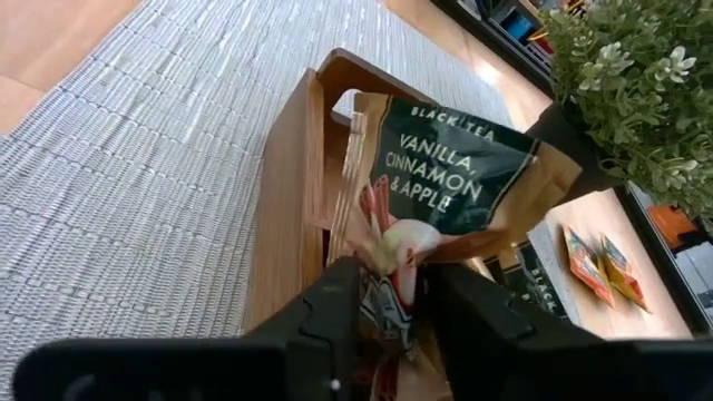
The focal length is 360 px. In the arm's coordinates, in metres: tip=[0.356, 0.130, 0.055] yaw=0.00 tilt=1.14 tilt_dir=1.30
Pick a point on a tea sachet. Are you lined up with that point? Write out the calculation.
Tea sachet: pixel (447, 177)
Spot straight below the gripper: (393, 264)
Error right in the picture ≈ -0.008 m (measured in the arm's xy plane; from this camera angle, the point appears right of the landing spot)
Error up in the picture ≈ 0.004 m
Picture right, in the arm's axes = (cos(yaw), sin(yaw)) = (cos(0.00), sin(0.00)) = (1.000, 0.000)
Picture up, in the arm's axes = (-sin(yaw), cos(yaw)) = (0.000, 1.000)
Move = error right · picture right + error up · picture up = -0.008 · (1.000, 0.000) + 0.004 · (0.000, 1.000) = (-0.008, 0.004) m
Goal = tip + move = (0.356, 0.130) + (-0.008, 0.004) = (0.348, 0.134) m
Length of the move = √((-0.008)² + 0.004²) = 0.009 m
Lined up (within 0.02 m)? 0.009 < 0.02, so yes
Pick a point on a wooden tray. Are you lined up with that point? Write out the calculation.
Wooden tray: pixel (292, 212)
Spot straight below the gripper: (393, 264)
Error right in the picture ≈ -0.026 m
Error up in the picture ≈ 0.026 m
Picture right, in the arm's axes = (cos(yaw), sin(yaw)) = (cos(0.00), sin(0.00)) = (1.000, 0.000)
Picture up, in the arm's axes = (-sin(yaw), cos(yaw)) = (0.000, 1.000)
Move = error right · picture right + error up · picture up = -0.026 · (1.000, 0.000) + 0.026 · (0.000, 1.000) = (-0.026, 0.026) m
Goal = tip + move = (0.356, 0.130) + (-0.026, 0.026) = (0.330, 0.156) m
Length of the move = √((-0.026)² + 0.026²) = 0.037 m
Lined up (within 0.02 m)? 0.037 ≥ 0.02, so no
